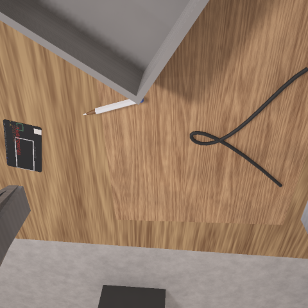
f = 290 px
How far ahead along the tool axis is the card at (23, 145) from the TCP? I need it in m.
0.298
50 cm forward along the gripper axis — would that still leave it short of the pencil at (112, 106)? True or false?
False.
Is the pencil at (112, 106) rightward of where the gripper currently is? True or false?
False.
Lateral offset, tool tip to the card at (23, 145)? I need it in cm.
left by 22.5
